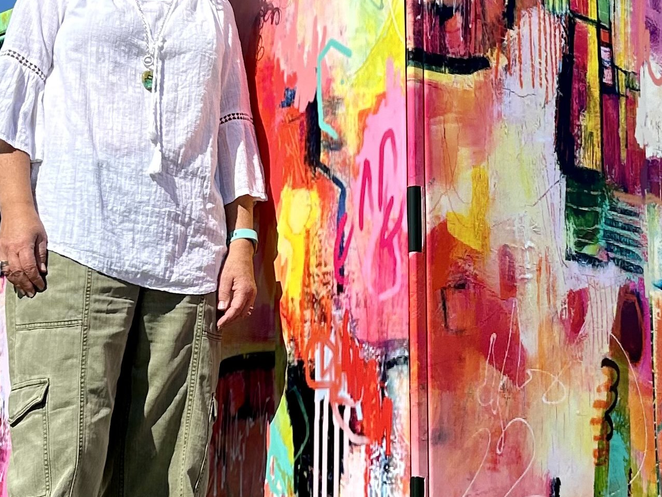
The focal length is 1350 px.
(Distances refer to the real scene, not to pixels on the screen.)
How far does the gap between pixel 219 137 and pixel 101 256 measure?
59cm

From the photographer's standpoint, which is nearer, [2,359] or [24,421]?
[24,421]

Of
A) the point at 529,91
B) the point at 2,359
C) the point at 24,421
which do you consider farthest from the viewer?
the point at 2,359

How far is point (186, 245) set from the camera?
357cm

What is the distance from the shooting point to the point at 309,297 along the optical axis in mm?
3826

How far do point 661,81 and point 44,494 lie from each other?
2.38 meters

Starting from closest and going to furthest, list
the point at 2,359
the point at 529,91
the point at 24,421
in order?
the point at 24,421, the point at 529,91, the point at 2,359

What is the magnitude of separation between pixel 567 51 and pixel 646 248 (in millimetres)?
676

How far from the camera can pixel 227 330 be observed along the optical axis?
4.12 metres

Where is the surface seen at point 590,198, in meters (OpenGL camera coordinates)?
(0.79, 0.15, -4.08)

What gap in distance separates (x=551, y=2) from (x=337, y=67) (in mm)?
722

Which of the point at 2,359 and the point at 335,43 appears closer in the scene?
the point at 335,43

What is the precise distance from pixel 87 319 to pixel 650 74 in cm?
204

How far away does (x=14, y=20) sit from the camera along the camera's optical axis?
357cm

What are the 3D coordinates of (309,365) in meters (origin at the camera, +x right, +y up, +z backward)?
(-0.06, -0.33, -3.79)

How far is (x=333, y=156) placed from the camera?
3.79m

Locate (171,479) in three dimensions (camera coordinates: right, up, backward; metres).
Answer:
(-0.41, -0.60, -3.54)

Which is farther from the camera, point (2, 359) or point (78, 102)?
point (2, 359)

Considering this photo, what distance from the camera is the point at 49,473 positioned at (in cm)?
328

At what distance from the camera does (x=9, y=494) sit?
3.31m

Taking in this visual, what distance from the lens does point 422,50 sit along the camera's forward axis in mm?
3619

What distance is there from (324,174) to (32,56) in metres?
0.85

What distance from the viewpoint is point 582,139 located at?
408 centimetres
